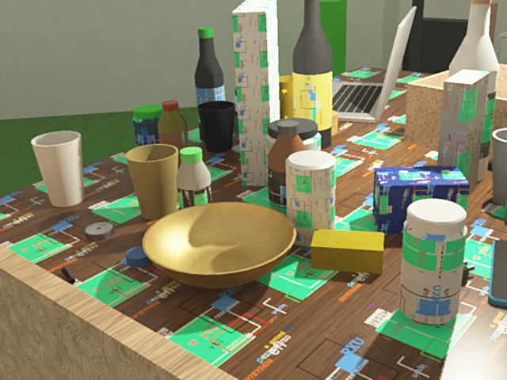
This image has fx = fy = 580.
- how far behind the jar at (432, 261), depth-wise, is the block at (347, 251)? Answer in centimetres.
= 13.3
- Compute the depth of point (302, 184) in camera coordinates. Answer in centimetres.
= 75.1
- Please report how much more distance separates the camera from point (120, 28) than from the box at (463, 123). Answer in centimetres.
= 321.1
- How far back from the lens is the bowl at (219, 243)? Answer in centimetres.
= 80.4
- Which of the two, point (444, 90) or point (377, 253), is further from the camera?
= point (444, 90)
